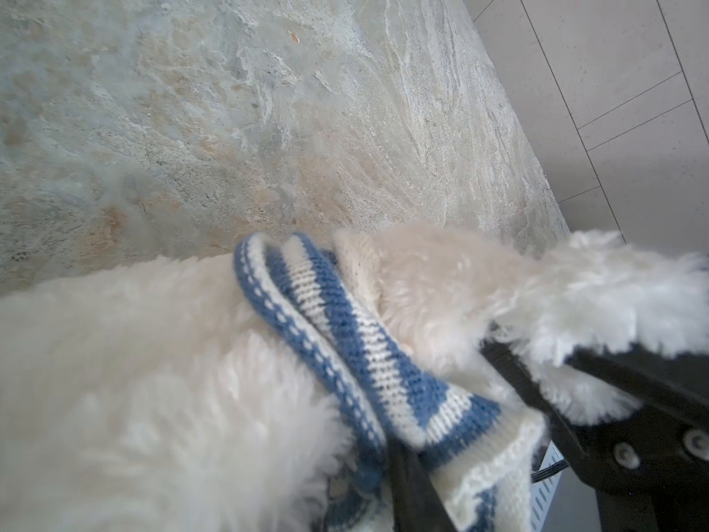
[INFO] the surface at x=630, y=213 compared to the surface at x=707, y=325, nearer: the surface at x=707, y=325
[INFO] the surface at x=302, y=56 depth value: 29.0 cm
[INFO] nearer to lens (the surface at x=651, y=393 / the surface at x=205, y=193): the surface at x=651, y=393
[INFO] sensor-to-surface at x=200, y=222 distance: 21.2 cm
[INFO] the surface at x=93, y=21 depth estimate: 20.7 cm
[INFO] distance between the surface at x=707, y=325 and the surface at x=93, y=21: 33.5 cm
